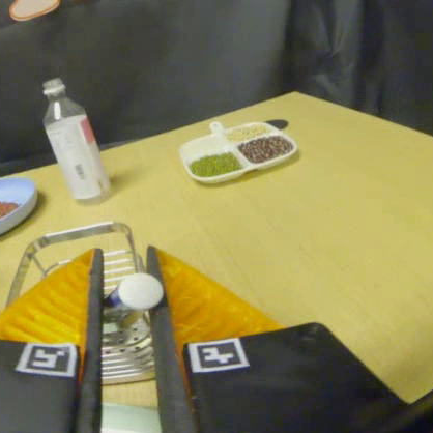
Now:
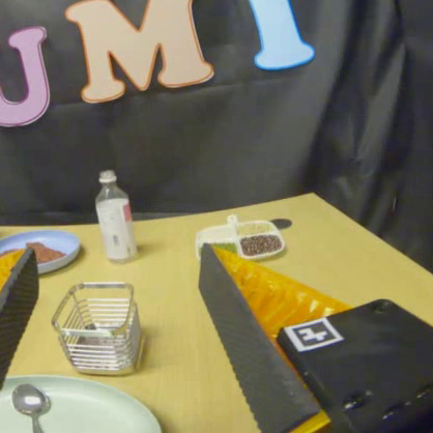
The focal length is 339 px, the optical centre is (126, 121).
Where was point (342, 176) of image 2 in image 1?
[321, 73]
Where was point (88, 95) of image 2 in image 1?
[18, 13]
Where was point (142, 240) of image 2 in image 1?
[114, 170]
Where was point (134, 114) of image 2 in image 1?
[75, 29]
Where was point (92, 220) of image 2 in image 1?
[48, 156]
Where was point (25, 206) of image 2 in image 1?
out of view
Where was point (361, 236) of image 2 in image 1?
[382, 128]
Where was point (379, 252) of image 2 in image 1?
[416, 142]
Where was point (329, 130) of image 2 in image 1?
[299, 25]
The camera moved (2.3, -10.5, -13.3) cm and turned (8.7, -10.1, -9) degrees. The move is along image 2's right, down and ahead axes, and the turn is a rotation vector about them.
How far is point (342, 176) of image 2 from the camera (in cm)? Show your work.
In image 1: (321, 73)
Lens distortion: too large to triangulate
Depth by eye ≈ 75.8 cm
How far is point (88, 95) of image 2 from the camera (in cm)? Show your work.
In image 1: (18, 13)
Lens distortion: too large to triangulate
Depth by eye ≈ 89.8 cm
